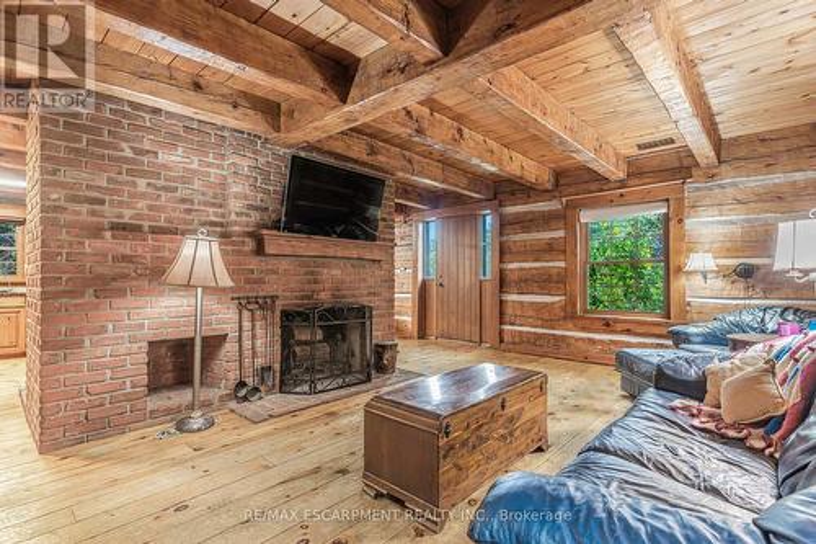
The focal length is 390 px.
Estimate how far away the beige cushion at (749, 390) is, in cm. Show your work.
Endpoints: (721, 413), (780, 389)
Actual size ≈ 28.5 cm
Size in the image = √((780 - 721)² + (413 - 389)²) = 64 px
Depth = focal length × actual size / size in the image = 390 × 28.5 / 64 = 173.7 cm
